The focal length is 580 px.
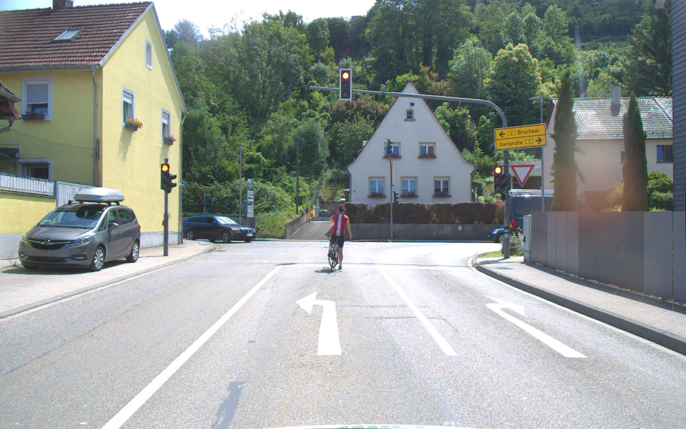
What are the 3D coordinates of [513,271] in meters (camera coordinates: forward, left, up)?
(14.24, -4.06, -1.41)

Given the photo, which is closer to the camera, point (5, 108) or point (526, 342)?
point (526, 342)

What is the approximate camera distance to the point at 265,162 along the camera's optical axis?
56382 millimetres

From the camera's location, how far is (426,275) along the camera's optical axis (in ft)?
45.8

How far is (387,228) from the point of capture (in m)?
40.6

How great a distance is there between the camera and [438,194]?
149 ft

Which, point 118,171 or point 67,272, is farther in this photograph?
point 118,171

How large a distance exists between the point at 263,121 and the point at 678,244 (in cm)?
7104

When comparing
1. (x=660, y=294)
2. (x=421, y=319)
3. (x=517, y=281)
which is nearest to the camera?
(x=421, y=319)

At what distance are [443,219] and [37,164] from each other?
1057 inches

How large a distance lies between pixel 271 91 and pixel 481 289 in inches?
2773

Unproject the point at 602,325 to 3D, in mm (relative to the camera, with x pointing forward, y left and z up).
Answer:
(8151, -3584, -1545)

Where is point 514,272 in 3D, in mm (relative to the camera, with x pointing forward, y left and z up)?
(13950, -4016, -1407)

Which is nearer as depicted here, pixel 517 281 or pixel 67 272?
pixel 517 281

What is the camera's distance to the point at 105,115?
20.1 m

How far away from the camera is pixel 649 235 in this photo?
1030 centimetres

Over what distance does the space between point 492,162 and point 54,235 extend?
61778 mm

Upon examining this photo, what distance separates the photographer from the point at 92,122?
1995cm

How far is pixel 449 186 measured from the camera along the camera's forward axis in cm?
4588

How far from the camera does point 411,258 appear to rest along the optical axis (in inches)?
752

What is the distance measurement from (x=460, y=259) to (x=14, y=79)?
16708mm

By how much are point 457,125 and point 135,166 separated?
57.9 m

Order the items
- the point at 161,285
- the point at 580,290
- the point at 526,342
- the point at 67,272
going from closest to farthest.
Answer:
the point at 526,342 → the point at 580,290 → the point at 161,285 → the point at 67,272
